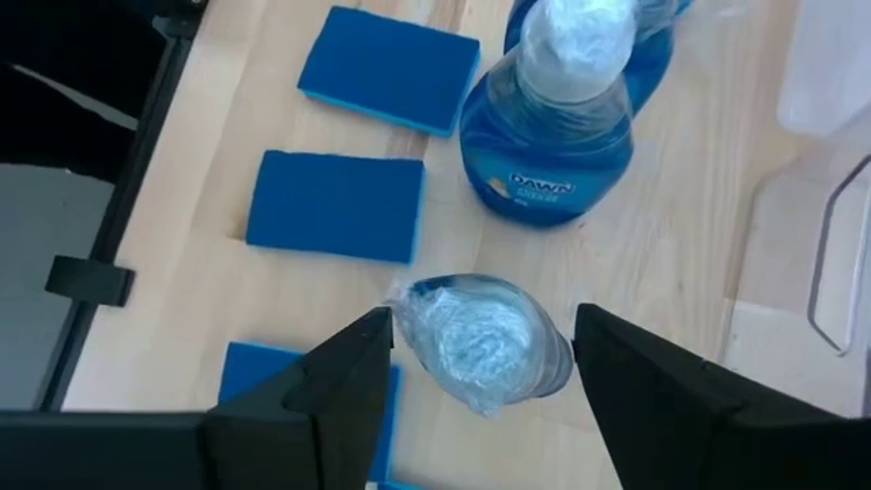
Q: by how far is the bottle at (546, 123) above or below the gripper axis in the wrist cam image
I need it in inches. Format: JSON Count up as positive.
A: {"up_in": 1.7}
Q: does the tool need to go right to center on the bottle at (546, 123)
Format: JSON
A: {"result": true}
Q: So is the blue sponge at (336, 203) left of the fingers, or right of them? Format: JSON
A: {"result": "left"}
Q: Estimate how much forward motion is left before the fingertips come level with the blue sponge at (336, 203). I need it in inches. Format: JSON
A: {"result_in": 6.2}
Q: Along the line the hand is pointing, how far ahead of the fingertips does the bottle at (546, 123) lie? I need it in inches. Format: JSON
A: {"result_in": 1.8}
